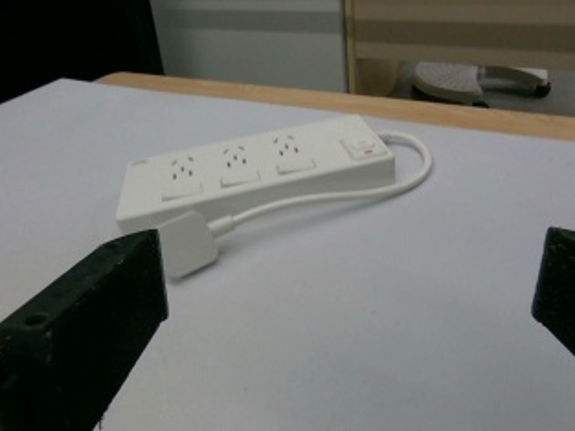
strip position in the image ... [258, 171]
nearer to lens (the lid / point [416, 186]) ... no lid in this image
